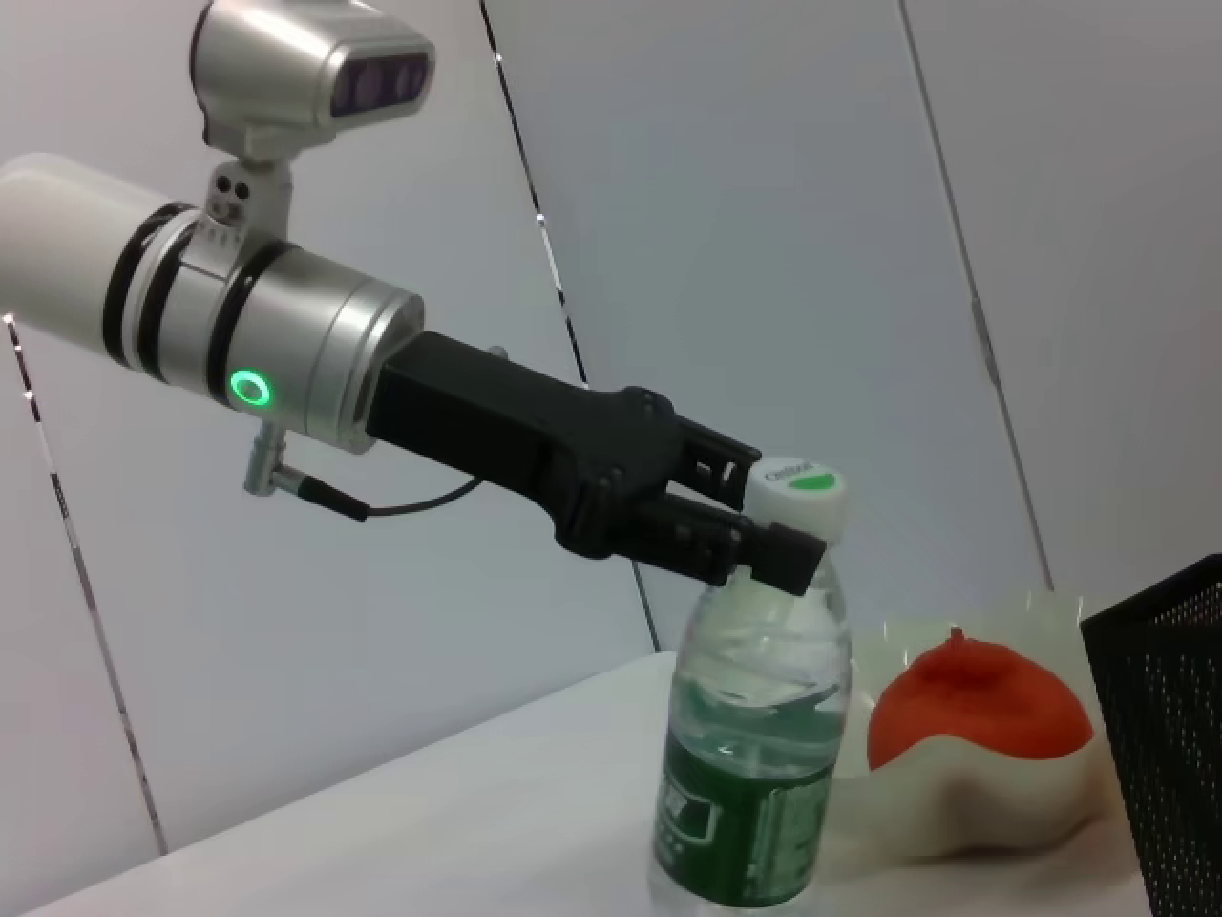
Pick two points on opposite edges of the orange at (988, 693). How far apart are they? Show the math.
Real size ≈ 7.4 cm
Edges: (879, 700), (1070, 689)
Size in pixels = √((1070 - 879)² + (700 - 689)²) = 191 px
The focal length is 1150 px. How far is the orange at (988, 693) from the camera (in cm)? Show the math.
Depth = focal length × real size / size in pixels = 1150 × 7.4 / 191 = 44.6 cm
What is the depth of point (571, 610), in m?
0.95
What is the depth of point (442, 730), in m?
0.89
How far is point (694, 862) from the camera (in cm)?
38.7
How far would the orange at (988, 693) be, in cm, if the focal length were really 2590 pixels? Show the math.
Depth = focal length × real size / size in pixels = 2590 × 7.4 / 191 = 100.3 cm
